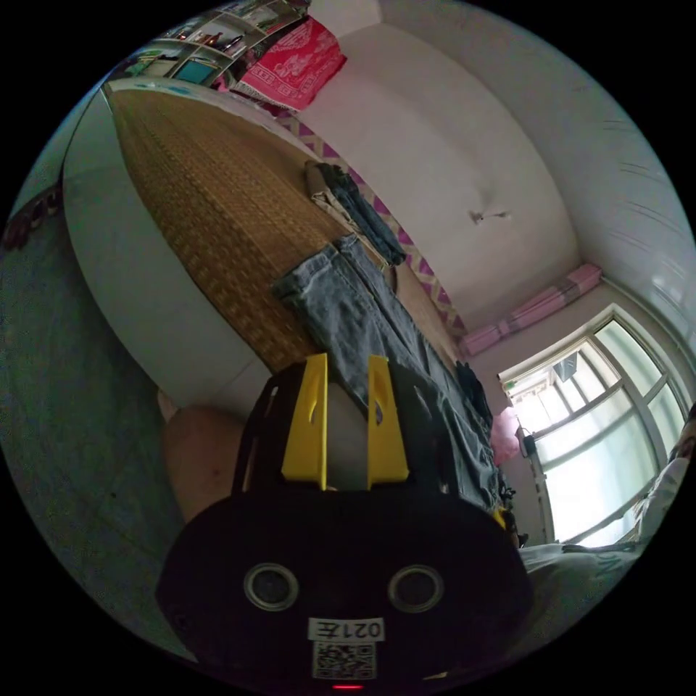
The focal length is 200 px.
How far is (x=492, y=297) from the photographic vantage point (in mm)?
1997

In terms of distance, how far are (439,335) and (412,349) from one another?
78.2 centimetres

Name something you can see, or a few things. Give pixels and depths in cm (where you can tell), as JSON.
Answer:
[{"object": "woven mat", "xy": [218, 210], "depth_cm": 15.9}, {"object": "red cloth", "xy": [290, 54]}, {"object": "grey jeans", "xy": [362, 319], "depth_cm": 27.7}]

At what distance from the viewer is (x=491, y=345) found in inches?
76.98

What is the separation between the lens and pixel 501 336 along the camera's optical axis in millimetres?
1881

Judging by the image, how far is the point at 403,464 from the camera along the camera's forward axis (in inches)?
2.50

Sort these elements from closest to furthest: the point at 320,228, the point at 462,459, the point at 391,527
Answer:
the point at 391,527 < the point at 320,228 < the point at 462,459

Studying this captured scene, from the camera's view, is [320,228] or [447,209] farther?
[447,209]

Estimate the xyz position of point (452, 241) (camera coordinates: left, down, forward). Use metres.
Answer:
(-1.042, -1.142, 1.763)

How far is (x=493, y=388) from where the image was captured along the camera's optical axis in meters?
1.679

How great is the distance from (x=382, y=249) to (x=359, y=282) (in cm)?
37.8

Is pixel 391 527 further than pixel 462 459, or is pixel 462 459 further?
pixel 462 459

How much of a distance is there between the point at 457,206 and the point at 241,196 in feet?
7.102

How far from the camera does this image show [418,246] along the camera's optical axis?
73.21 inches

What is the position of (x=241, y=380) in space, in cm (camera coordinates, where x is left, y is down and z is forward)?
(16.5, 4.0, 28.6)

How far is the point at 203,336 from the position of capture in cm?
23.8

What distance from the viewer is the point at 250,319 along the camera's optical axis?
0.194 meters

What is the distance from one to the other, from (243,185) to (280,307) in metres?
0.212
